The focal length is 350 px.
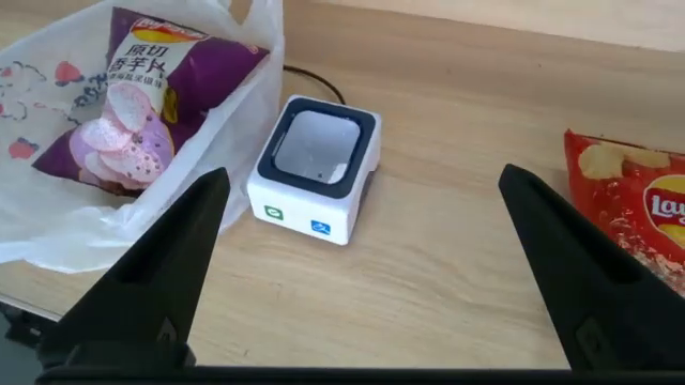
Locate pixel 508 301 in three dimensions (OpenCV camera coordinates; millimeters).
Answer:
(141, 90, 294)

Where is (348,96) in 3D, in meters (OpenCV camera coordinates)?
(0.010, -0.117, 0.426)

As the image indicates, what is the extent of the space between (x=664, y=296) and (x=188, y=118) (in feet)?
1.139

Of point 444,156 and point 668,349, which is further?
point 444,156

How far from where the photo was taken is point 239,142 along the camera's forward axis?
0.307 metres

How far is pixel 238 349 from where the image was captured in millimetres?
281

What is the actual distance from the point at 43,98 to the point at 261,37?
24.1cm

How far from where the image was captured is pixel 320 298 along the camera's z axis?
0.299m

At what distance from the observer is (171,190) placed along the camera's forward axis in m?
0.274

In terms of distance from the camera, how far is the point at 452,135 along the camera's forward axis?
0.390 m

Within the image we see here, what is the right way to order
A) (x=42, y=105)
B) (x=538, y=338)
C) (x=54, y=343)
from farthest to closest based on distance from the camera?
(x=42, y=105), (x=538, y=338), (x=54, y=343)

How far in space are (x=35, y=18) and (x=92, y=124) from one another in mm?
476

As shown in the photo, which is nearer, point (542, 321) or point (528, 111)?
point (542, 321)

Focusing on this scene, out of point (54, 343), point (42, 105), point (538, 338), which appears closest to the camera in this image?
point (54, 343)

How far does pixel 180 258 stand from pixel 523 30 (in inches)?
20.87

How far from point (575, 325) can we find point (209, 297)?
0.284 metres

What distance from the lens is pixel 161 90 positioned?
290 millimetres

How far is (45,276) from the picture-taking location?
0.324 m

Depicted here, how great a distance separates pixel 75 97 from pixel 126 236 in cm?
23.9

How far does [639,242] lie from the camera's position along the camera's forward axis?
262mm

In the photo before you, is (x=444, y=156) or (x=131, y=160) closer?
(x=131, y=160)

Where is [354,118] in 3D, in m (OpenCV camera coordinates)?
(0.013, -0.067, 0.314)

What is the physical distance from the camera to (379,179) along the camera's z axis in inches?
14.28
